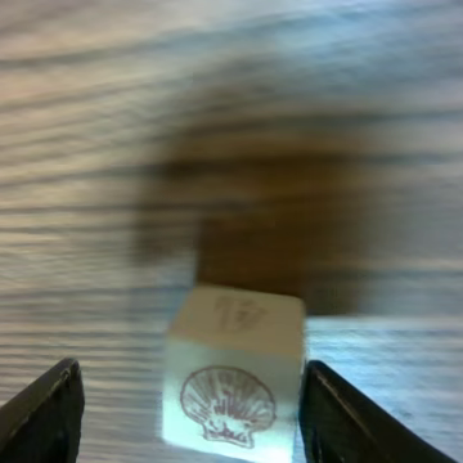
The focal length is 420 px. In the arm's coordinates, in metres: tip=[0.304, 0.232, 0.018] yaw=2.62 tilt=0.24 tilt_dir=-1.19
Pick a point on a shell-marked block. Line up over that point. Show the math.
Shell-marked block: at (234, 373)
Spot straight below the gripper: (188, 382)
Gap right in the picture ≈ 0.011 m
Gap up in the picture ≈ 0.005 m
Picture right, in the arm's axes = (cos(yaw), sin(yaw)) = (cos(2.62), sin(2.62)) = (-0.867, 0.498)
Picture up, in the arm's axes = (-sin(yaw), cos(yaw)) = (-0.498, -0.867)
Move = gap right × picture right + gap up × picture up = 0.011 × (-0.867, 0.498) + 0.005 × (-0.498, -0.867) = (-0.012, 0.001) m
Target = tip + move = (0.304, 0.232) + (-0.012, 0.001) = (0.292, 0.233) m
Distance to move = √((-0.012)² + 0.001²) = 0.012 m
Lined up already (within 0.02 m)? 0.012 < 0.02, so yes
